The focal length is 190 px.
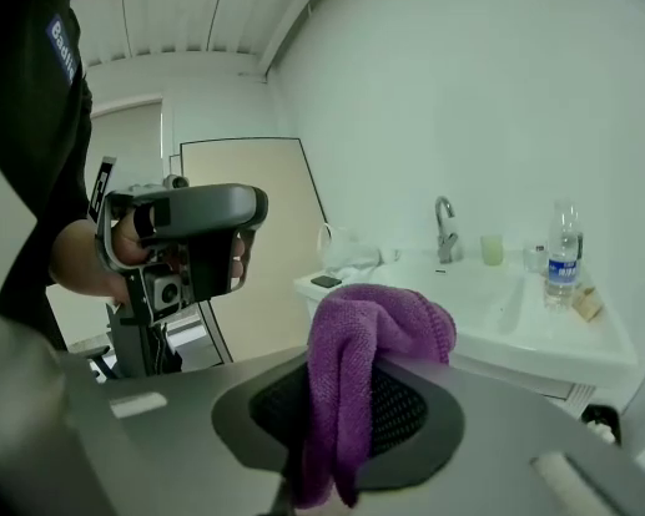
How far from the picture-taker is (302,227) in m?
1.377

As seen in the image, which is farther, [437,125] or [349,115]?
[349,115]

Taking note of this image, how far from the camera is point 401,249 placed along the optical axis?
931 mm

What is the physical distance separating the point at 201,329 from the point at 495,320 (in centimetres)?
203.0

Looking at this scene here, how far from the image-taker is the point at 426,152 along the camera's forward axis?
2.235ft

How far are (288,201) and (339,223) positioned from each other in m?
0.413

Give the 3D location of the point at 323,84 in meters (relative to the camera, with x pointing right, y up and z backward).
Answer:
(-0.031, 1.227, -1.054)

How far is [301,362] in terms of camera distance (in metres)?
0.085

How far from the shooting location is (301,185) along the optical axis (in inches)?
55.71

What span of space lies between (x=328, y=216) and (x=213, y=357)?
1.522 meters

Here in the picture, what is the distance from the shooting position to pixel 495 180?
0.486 metres

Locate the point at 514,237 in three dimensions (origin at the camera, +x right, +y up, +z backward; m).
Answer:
(0.691, 0.075, -0.476)

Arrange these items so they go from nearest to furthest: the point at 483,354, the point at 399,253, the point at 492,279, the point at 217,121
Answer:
the point at 483,354
the point at 492,279
the point at 399,253
the point at 217,121

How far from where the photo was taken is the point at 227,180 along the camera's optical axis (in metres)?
1.184

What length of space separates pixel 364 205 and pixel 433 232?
0.446m

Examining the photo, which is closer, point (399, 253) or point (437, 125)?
point (437, 125)

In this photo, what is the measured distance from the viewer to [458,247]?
65.9 centimetres

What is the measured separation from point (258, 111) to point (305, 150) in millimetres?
719

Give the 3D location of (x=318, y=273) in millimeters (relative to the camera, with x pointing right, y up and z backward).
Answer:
(-20, -80, -969)

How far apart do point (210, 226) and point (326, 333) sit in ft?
0.326

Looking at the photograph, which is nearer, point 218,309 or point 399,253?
point 399,253

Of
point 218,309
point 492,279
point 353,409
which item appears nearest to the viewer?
point 353,409

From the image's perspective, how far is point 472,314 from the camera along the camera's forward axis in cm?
39.2
